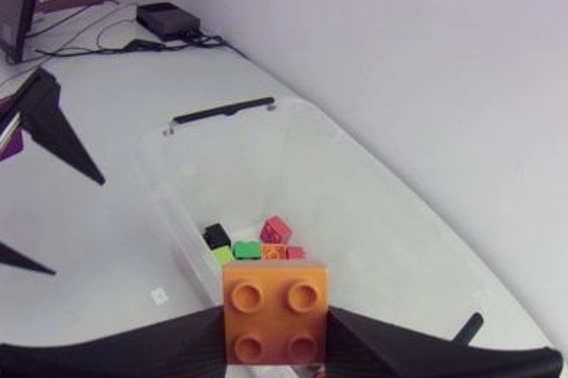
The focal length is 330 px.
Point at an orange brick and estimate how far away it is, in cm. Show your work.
Location: (275, 291)
Edge pixels: (275, 260), (275, 364)
Size in pixels = 364 − 260 = 104 px
Real size ≈ 3.4 cm
Depth = focal length × real size ÷ size in pixels = 330 × 3.4 ÷ 104 = 10.8 cm
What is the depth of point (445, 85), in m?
0.449
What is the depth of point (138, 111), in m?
0.554
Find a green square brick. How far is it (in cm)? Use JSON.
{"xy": [246, 249], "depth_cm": 37.9}
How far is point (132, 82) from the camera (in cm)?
61.4
